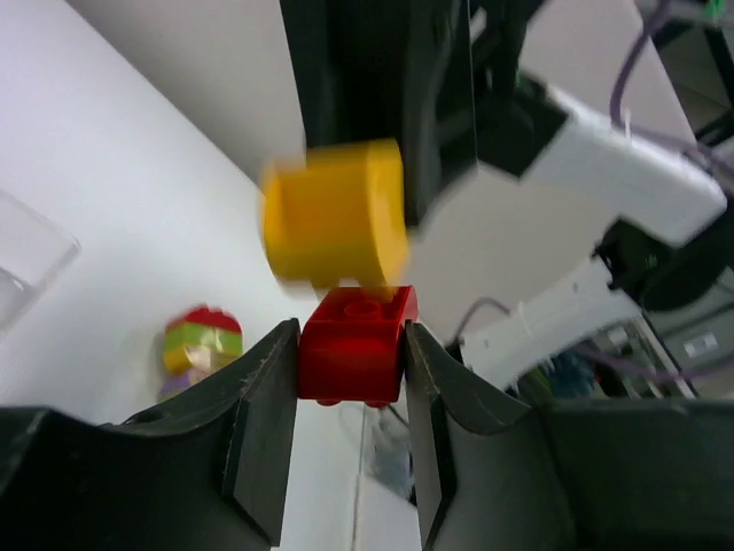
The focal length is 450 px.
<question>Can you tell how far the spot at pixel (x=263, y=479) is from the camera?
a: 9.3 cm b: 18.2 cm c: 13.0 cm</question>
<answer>a</answer>
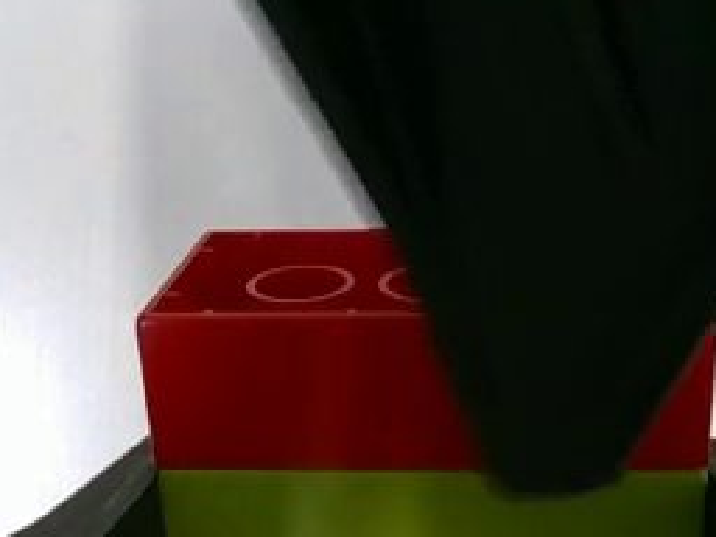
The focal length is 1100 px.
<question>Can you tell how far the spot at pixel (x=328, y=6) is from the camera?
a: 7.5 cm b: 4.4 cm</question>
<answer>a</answer>
